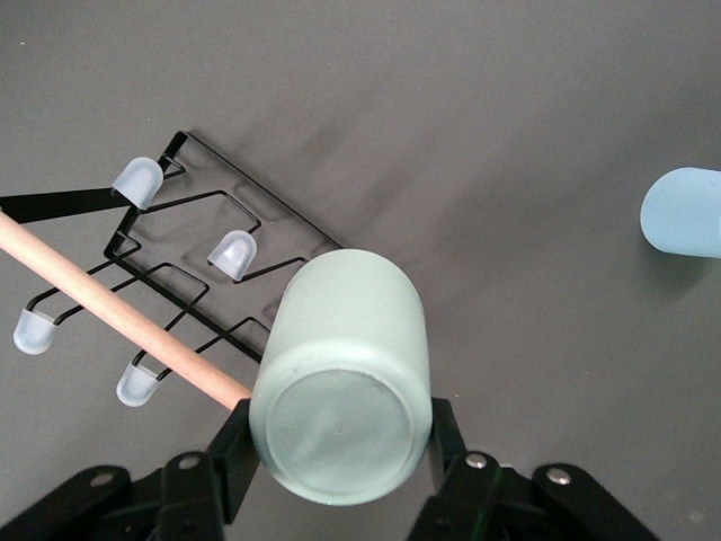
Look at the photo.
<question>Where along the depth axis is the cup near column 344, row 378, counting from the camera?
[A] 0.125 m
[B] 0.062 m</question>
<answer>[A]</answer>
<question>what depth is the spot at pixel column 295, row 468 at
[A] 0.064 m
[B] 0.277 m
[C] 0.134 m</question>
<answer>[C]</answer>
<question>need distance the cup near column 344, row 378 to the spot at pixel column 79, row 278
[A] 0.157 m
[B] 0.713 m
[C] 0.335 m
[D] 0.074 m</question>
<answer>[A]</answer>
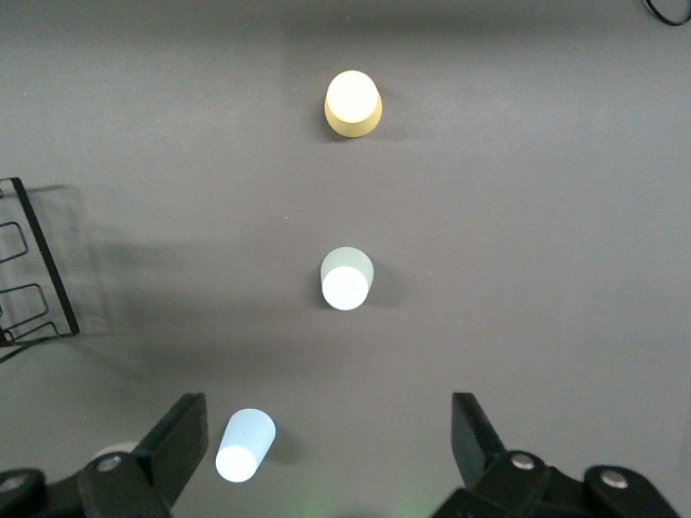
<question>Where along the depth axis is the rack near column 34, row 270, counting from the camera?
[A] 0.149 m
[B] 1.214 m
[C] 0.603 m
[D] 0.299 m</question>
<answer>[C]</answer>
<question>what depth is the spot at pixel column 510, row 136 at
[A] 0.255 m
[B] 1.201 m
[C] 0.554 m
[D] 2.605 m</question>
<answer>[C]</answer>
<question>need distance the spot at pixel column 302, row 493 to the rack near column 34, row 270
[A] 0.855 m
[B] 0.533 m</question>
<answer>[B]</answer>
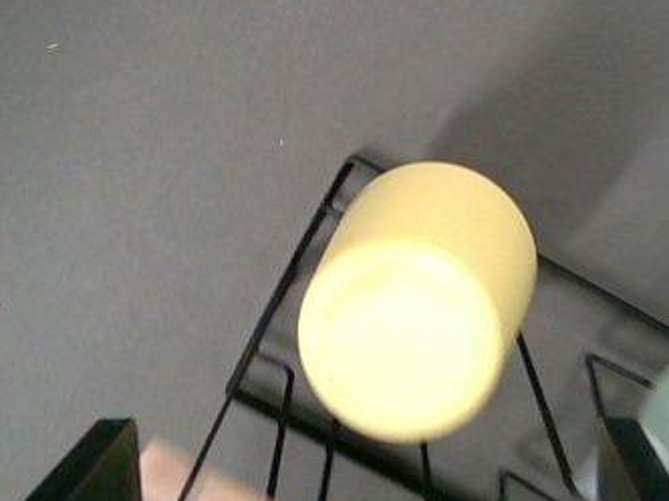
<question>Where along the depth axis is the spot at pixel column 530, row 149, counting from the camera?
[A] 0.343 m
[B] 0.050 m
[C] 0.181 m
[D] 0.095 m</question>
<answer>[A]</answer>
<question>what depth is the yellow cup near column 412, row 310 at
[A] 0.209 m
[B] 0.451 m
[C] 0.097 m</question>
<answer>[A]</answer>
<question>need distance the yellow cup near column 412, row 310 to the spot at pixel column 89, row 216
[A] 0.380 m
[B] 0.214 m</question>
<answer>[B]</answer>
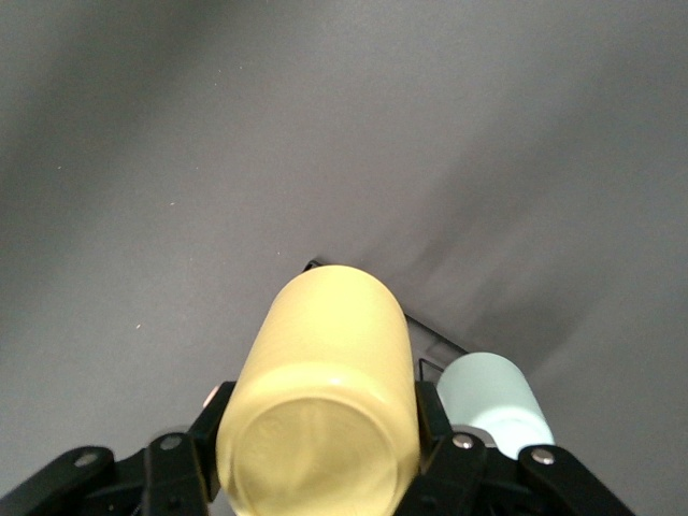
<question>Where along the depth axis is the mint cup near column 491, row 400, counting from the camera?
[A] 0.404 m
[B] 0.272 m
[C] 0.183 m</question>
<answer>[B]</answer>
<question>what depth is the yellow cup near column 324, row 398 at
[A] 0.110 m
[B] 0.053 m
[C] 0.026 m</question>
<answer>[A]</answer>
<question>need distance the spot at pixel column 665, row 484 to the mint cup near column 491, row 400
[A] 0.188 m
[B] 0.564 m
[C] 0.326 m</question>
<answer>[C]</answer>
